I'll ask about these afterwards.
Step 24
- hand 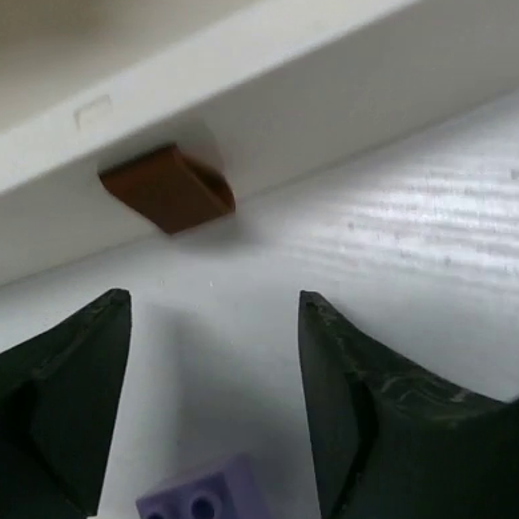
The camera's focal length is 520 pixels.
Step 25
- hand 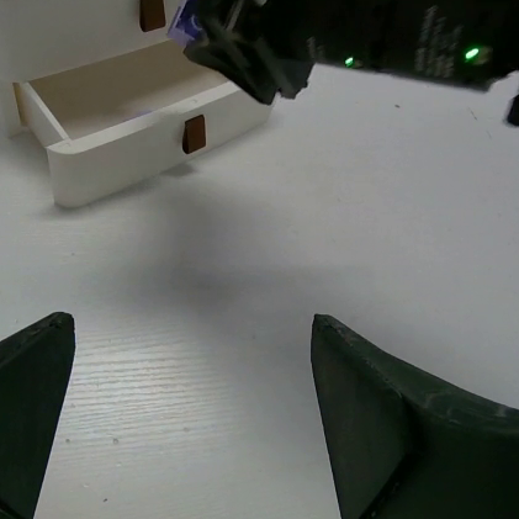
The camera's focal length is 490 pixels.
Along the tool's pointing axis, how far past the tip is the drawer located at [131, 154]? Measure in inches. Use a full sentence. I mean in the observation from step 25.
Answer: The drawer located at [131, 154] lies ahead of the gripper tips, along the gripper axis, by 10.4 inches.
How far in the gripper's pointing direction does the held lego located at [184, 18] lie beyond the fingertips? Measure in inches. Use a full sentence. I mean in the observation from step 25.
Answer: The forward offset of the held lego located at [184, 18] from the gripper's fingertips along the gripper's pointing direction is 10.2 inches.
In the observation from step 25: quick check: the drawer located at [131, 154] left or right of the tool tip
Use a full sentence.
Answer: To center on the drawer located at [131, 154], the arm must translate left.
